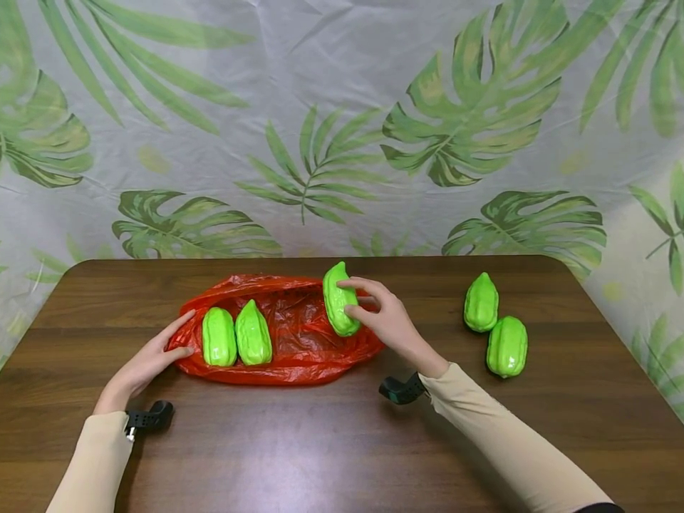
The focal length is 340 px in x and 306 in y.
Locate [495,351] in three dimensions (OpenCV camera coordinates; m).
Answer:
(0.230, 0.160, 0.537)

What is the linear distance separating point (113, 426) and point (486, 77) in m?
0.641

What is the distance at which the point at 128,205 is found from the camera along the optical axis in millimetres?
551

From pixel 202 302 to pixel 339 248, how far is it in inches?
11.20

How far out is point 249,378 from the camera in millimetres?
485

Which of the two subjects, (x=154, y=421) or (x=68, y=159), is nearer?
(x=154, y=421)

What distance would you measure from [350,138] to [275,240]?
0.264 m

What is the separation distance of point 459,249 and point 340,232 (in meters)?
0.250

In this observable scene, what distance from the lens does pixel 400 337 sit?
1.371ft

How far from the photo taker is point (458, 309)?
62.2 centimetres

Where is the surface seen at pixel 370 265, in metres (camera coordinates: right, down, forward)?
(0.062, 0.021, 0.763)

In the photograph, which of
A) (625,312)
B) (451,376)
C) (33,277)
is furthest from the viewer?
(625,312)

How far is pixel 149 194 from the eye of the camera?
1.766 ft

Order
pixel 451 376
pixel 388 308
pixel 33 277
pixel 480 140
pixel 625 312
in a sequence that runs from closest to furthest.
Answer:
1. pixel 451 376
2. pixel 388 308
3. pixel 480 140
4. pixel 33 277
5. pixel 625 312

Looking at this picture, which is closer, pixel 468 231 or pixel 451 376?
pixel 451 376

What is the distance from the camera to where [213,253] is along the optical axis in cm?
66.8

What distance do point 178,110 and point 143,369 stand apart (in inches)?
14.75

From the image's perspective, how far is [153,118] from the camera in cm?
43.3

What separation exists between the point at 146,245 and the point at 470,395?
23.56 inches

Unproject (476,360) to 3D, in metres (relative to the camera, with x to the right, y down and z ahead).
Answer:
(0.214, 0.184, 0.566)

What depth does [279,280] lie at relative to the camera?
58.3 cm

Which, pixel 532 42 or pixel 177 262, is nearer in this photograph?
pixel 532 42

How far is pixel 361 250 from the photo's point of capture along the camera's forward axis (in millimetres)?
695
